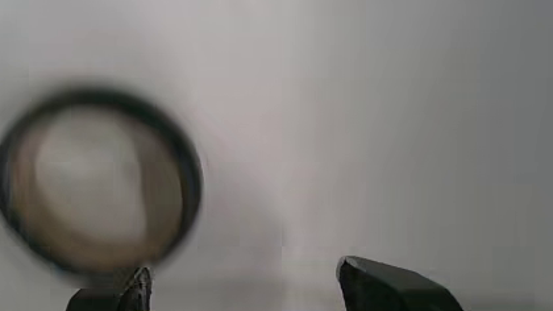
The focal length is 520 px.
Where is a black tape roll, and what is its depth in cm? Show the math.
Position in the image: (11, 166)
Endpoints: (27, 110), (170, 253)
Size in the image = sqrt((170 - 27)^2 + (253 - 110)^2) = 202 px
Real size ≈ 3.9 cm
Distance from the camera = focal length * real size / size in the image = 520 * 3.9 / 202 = 10.0 cm
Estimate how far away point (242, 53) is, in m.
0.093
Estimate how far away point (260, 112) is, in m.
0.097
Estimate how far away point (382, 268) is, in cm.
9.8
